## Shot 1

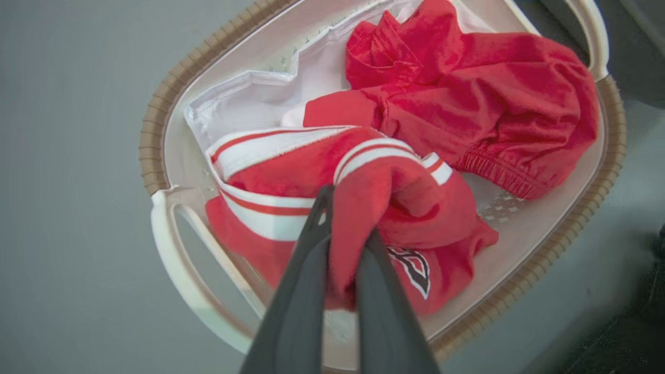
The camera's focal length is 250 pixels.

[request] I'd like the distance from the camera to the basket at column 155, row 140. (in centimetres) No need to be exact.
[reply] ~16cm
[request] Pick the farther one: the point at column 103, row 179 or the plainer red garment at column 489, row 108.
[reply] The point at column 103, row 179
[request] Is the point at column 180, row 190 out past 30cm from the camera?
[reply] No
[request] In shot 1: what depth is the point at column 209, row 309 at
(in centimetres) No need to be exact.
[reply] ~12cm
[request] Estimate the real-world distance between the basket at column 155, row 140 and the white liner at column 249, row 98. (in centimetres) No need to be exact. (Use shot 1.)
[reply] ~9cm
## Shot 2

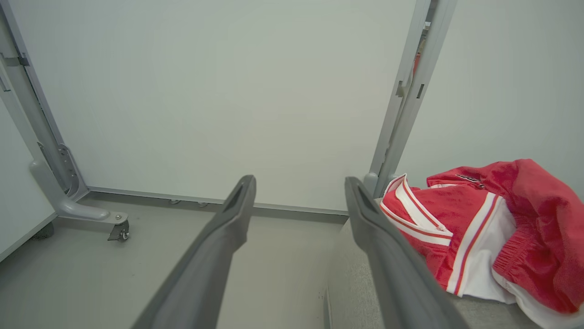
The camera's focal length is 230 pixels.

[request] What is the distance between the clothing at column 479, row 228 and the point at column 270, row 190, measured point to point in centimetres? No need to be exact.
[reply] ~57cm
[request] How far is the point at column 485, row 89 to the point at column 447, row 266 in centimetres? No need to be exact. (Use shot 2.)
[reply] ~53cm
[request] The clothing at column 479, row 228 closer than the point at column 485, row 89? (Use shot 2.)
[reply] Yes
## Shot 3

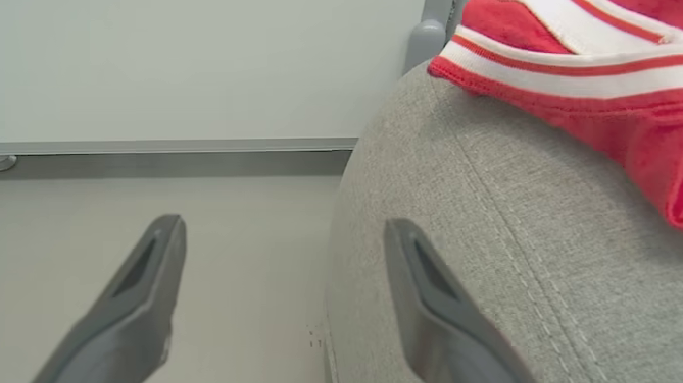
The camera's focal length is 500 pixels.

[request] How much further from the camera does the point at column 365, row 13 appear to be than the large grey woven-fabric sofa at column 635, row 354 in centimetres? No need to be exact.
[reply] ~42cm
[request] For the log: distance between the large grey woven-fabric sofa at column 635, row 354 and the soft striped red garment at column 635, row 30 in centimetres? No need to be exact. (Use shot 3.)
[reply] ~12cm
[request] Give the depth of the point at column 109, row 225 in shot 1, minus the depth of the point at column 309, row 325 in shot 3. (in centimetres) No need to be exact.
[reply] -25cm
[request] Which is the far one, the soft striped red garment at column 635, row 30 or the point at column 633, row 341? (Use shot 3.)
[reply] The soft striped red garment at column 635, row 30
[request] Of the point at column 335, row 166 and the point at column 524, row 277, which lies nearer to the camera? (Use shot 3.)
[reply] The point at column 524, row 277
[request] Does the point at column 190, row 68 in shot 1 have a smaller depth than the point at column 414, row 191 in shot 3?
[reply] Yes
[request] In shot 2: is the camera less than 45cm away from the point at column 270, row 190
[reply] No
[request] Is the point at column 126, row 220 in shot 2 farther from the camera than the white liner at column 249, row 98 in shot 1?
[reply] Yes
